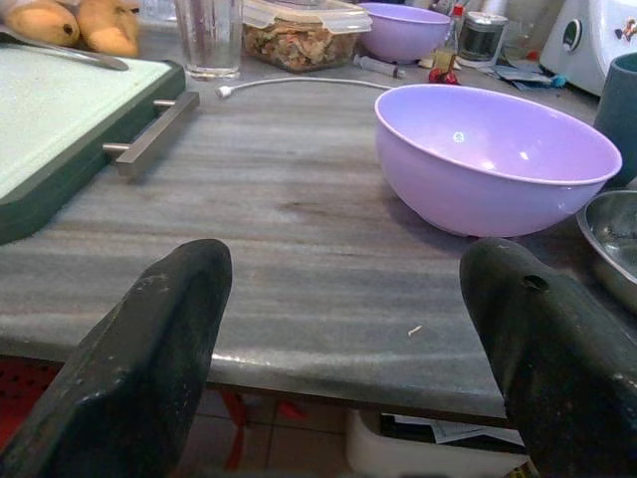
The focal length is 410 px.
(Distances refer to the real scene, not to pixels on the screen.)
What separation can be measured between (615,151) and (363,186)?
0.449 ft

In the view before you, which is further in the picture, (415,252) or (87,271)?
(415,252)

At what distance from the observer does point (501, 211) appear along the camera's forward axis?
19.1 centimetres

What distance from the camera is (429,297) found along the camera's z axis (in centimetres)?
19.0

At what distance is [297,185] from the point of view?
0.26 metres

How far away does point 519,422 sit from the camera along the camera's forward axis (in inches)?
2.98

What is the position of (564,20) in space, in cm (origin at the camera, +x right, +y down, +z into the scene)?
(32.1, -28.7, 53.2)

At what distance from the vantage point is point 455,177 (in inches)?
7.26

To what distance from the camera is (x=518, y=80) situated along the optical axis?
0.54 meters

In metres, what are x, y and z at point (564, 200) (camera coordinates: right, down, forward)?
(0.111, -0.017, 0.184)

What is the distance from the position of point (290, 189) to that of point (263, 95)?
0.17 m

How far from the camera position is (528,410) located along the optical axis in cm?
7.2

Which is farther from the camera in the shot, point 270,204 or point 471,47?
point 471,47

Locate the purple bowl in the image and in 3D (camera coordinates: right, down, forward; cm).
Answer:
(495, 153), at (11.8, -5.7, 27.5)

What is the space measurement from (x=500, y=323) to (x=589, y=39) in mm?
543

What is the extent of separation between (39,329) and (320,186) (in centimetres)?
16.6

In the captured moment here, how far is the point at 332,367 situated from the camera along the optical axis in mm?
157

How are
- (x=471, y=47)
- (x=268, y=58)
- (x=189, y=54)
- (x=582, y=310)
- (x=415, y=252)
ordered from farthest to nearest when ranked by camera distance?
(x=471, y=47), (x=268, y=58), (x=189, y=54), (x=415, y=252), (x=582, y=310)
